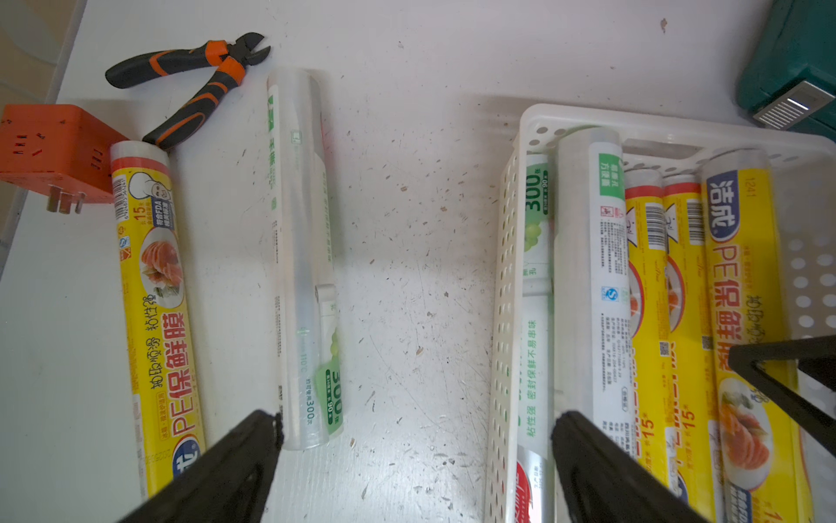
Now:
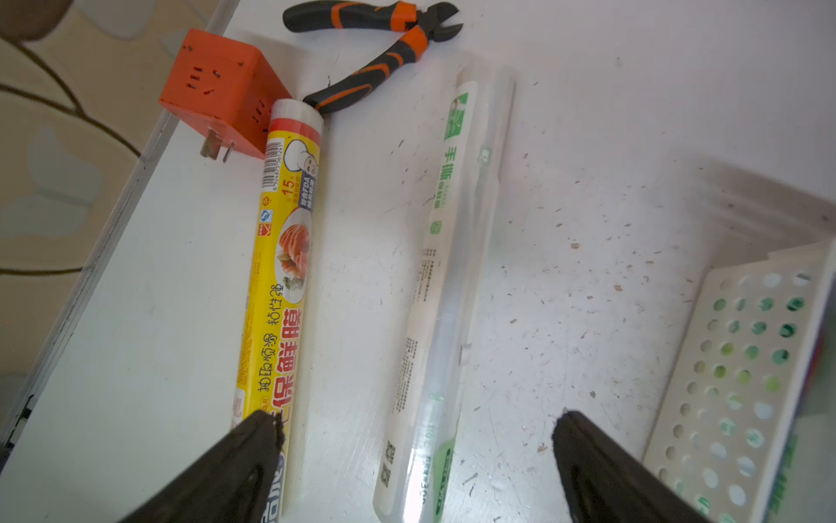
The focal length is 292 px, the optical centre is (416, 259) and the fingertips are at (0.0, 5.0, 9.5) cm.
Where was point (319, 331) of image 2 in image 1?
[209, 330]
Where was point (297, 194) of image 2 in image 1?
[150, 216]
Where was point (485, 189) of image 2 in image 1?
[305, 162]
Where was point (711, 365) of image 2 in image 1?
[506, 235]
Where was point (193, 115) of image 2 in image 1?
[28, 177]
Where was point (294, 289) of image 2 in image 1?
[168, 296]
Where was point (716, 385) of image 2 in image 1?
[510, 246]
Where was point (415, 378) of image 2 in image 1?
[284, 324]
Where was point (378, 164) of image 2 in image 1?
[228, 175]
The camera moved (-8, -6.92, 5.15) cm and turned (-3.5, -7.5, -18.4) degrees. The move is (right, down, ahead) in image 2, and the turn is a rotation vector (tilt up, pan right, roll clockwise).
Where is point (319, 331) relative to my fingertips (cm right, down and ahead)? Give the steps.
Match in image 1: (209, 330)
Lens distortion: small
Without the rotation = (209, 330) rotated by (3.5, 7.5, 18.4) degrees = (255, 250)
Disparity in y = 250 - 331 = -81 px
Pixels from centre = 250 - 259 = -9 px
Depth = (focal length * move down - pixels from centre * move ahead) / disparity = (292 * (-6.92) - (-9) * 5.15) / (-81) = (-2020.64 - (-46.35)) / (-81) = -1974.29 / (-81) = 24.4 cm
Right of the camera ≈ -8.1 cm
Down from the camera ≈ 5.6 cm
From the fingertips = (right, down, depth) - fingertips = (-8.1, 5.6, 24.4) - (0.0, 5.0, 9.5) = (-8.1, 0.6, 14.9) cm
Would closing now pinch that exact spot? no
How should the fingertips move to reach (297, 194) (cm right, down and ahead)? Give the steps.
Match in image 1: (150, 216)
Lens distortion: small
Without the rotation = (150, 216) rotated by (3.5, 7.5, 18.4) degrees = (235, 133)
Disparity in x = 235 - 297 = -62 px
Pixels from centre = 235 - 416 = -181 px
Depth = (focal length * move right - pixels from centre * move ahead) / disparity = (292 * (-8) - (-181) * 5.15) / (-62) = (-2336 - (-932.15)) / (-62) = -1403.85 / (-62) = 22.6 cm
Right of the camera ≈ -9.3 cm
Down from the camera ≈ -4.8 cm
From the fingertips = (right, down, depth) - fingertips = (-9.3, -4.8, 22.6) - (0.0, 5.0, 9.5) = (-9.3, -9.8, 13.1) cm
Would closing now pinch that exact spot? no
